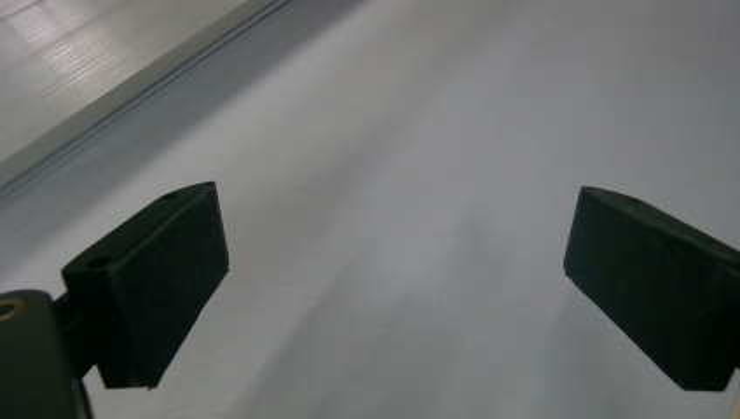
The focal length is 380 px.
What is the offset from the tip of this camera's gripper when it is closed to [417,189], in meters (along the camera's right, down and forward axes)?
(0.010, -0.011, 0.048)

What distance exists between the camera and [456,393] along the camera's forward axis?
0.117 m

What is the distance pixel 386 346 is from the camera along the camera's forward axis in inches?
4.97

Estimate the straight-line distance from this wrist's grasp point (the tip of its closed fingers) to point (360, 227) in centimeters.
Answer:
4.3

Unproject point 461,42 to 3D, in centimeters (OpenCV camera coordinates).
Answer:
(5.1, -9.3, 21.1)

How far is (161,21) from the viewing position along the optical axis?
0.706 feet

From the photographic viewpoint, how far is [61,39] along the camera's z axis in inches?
8.39

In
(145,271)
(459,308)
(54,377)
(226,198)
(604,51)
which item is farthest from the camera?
(604,51)

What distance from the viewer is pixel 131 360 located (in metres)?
0.068

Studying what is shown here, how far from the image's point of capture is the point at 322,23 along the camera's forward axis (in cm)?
22.9

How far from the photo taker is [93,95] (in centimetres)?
18.3

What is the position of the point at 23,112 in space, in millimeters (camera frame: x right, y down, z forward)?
(-166, -47, 181)

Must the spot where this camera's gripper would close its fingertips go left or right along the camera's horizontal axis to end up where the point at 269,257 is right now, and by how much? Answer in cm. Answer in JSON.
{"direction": "left", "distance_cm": 4.9}

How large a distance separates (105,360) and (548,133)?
0.582 feet

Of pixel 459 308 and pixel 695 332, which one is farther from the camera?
pixel 459 308

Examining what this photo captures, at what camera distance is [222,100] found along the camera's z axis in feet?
0.647

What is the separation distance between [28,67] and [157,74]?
71mm

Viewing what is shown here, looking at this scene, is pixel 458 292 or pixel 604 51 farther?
pixel 604 51

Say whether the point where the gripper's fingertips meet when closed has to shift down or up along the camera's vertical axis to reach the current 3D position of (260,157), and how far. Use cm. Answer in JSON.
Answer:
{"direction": "up", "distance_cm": 2.6}

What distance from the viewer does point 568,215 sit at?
14.9 cm

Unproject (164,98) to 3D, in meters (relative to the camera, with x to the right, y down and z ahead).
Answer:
(-0.109, -0.059, 0.201)

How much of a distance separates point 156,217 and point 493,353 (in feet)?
0.347

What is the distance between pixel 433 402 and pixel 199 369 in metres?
0.077

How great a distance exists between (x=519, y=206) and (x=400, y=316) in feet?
0.217

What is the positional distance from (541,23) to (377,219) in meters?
0.159

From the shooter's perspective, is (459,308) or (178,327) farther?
(459,308)

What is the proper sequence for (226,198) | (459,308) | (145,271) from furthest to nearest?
(226,198) → (459,308) → (145,271)
